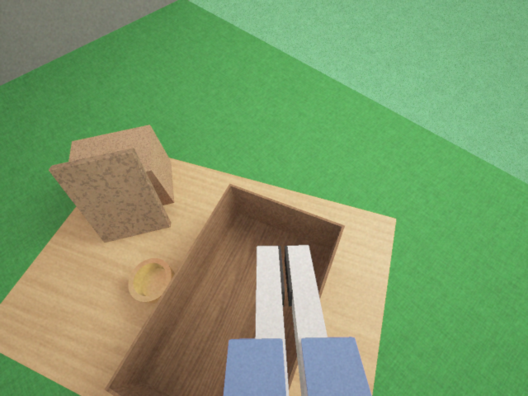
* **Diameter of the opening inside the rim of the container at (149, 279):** 0.03 metres
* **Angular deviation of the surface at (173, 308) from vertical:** 0°
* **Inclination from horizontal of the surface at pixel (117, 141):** 0°
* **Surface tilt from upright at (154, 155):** 1°
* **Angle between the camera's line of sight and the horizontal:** 60°
